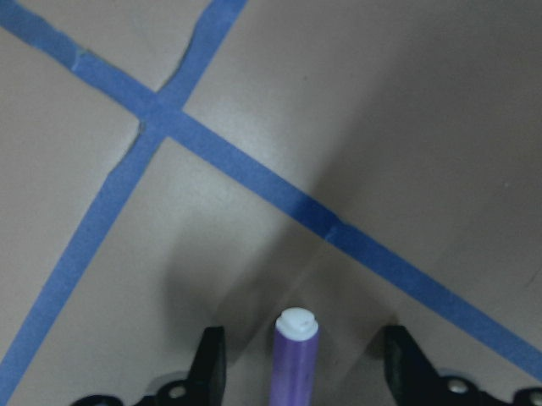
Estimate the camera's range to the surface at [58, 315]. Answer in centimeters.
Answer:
About 15.2 centimeters.
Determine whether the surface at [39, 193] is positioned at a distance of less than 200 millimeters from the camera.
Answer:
Yes.
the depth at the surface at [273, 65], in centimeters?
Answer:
About 12.8 centimeters.
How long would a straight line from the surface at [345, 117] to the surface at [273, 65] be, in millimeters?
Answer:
About 29 millimeters.
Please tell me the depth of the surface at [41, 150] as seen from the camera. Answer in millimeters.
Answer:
About 136 millimeters.
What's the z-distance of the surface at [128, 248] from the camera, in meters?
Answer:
About 0.145 meters.
